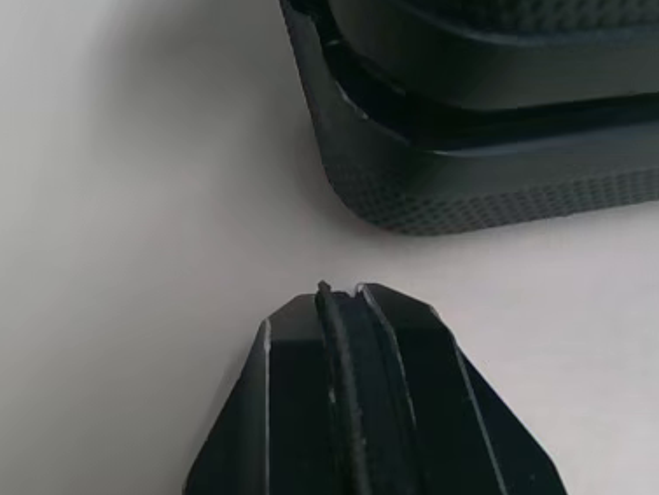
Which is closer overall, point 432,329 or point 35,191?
point 432,329

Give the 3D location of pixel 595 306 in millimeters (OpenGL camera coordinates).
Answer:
(38, -9, -102)

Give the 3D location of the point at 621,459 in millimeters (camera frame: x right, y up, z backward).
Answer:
(38, -28, -93)

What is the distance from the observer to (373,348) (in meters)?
0.071

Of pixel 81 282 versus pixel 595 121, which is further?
pixel 81 282

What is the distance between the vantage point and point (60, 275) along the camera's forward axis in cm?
10.2

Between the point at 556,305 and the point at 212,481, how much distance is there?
61 millimetres

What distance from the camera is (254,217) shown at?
10.7 cm

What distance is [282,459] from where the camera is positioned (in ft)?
0.194

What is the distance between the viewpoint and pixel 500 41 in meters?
0.060

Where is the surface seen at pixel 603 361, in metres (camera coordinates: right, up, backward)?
(0.038, -0.016, -0.099)

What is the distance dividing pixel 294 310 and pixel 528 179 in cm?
3.3

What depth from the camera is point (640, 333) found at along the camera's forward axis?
10.1cm

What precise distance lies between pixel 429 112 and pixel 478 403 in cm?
3.1

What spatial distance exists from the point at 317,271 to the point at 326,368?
3.6 centimetres

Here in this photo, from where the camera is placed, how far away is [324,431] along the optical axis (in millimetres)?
62

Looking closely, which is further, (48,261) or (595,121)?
(48,261)

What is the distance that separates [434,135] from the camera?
75mm

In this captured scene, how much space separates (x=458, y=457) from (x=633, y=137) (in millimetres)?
45

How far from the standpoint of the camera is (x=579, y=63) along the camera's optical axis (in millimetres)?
64

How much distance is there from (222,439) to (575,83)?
48mm
